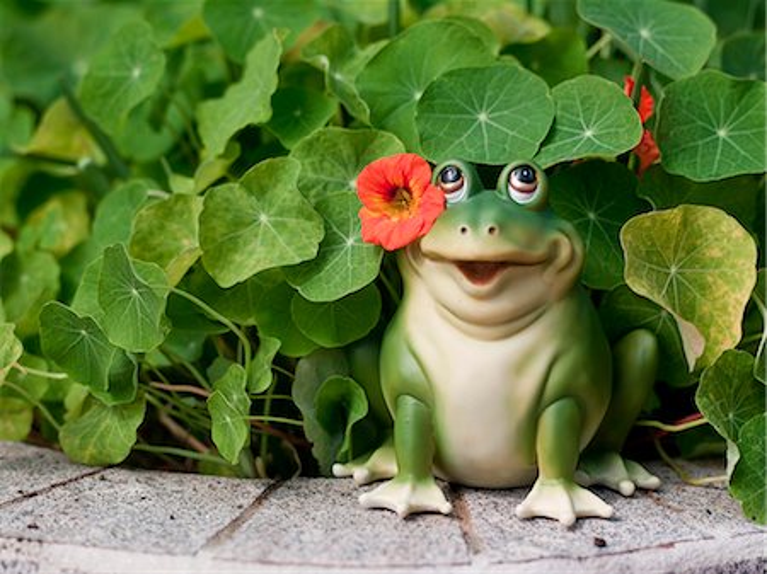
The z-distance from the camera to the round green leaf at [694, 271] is 1.001 m.
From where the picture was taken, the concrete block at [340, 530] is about 0.918 m away.
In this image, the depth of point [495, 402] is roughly 0.959 m.
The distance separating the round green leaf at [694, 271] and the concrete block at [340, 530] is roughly 0.256 m.
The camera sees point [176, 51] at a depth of 1.312 m.
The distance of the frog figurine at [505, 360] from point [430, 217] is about 0.089 m.
